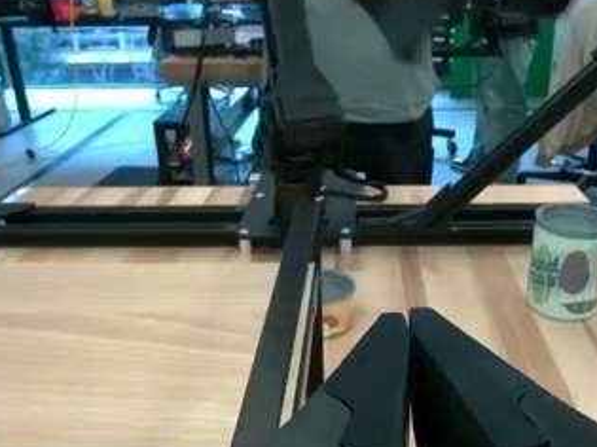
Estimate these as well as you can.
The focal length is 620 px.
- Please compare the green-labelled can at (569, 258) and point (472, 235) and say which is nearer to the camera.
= green-labelled can at (569, 258)
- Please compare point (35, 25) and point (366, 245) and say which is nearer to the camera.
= point (366, 245)
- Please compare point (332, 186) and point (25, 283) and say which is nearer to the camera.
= point (25, 283)
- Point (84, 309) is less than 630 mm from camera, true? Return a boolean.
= true
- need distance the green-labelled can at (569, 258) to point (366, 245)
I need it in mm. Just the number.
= 223
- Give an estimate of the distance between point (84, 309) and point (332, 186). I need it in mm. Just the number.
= 469
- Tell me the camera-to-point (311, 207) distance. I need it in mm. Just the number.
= 296
